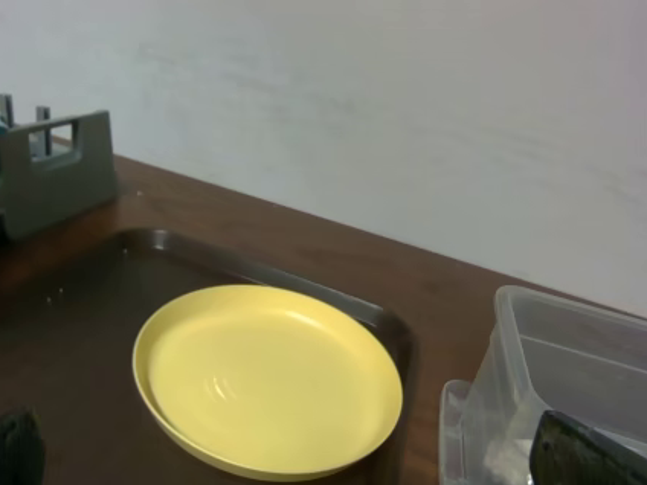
The sideways correction needed to align the end effector with the tray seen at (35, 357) is 17 centimeters left.
In the gripper's forward direction, the gap from the tips to the plate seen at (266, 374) measures 22 centimeters.
The forward distance from the fingertips along the gripper's axis to the tray is 21 centimeters.
